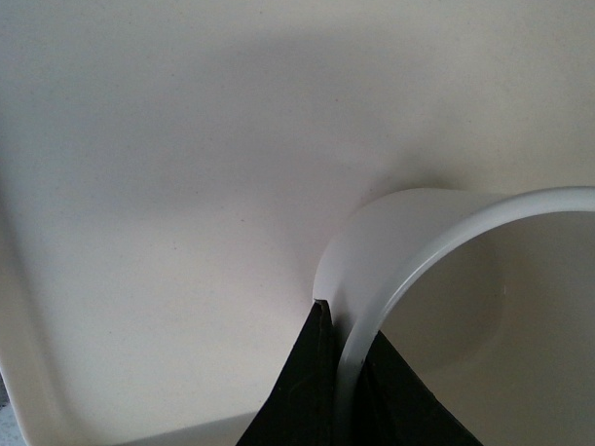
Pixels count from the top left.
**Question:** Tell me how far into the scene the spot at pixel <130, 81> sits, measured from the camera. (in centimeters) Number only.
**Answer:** 14.9

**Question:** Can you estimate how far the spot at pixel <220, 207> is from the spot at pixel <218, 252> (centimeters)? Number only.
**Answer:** 1.8

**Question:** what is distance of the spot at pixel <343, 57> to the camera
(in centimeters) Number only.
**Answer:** 15.4

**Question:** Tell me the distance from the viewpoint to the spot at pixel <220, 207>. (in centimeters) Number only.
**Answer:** 15.5

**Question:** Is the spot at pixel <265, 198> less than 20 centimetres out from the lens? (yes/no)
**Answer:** yes

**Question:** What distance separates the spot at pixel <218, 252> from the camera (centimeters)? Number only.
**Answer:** 15.6

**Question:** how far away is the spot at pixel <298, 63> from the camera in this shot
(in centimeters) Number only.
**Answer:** 15.3

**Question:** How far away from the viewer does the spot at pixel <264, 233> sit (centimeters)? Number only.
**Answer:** 15.6

